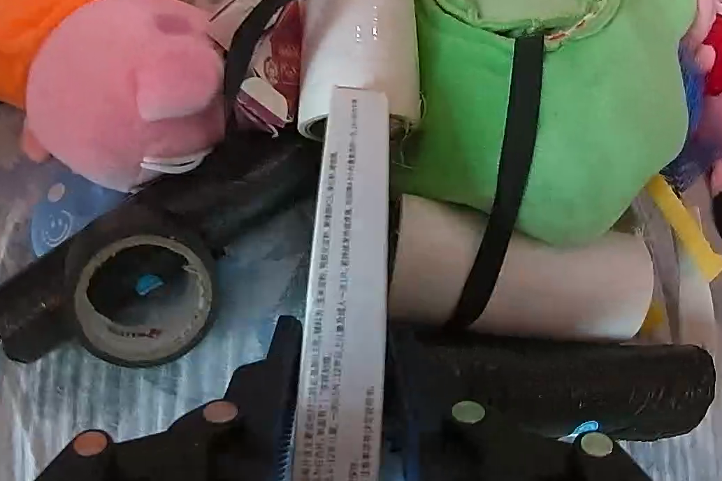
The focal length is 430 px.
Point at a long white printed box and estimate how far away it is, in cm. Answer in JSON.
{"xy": [338, 426], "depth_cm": 8.5}
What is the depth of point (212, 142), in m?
0.14
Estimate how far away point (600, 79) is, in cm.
11.5
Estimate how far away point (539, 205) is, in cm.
11.8
